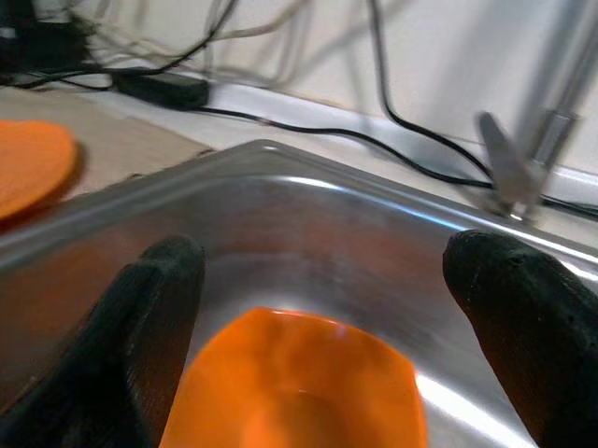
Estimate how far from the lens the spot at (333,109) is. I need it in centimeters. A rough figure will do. Approximately 45 centimeters
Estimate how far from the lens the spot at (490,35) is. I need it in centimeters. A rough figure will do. Approximately 34 centimeters
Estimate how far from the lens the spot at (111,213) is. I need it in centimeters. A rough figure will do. Approximately 27 centimeters
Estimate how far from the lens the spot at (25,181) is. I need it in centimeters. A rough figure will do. Approximately 27 centimeters
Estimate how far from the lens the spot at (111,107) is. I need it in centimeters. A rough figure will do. Approximately 48 centimeters
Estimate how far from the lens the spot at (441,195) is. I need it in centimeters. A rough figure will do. Approximately 35 centimeters
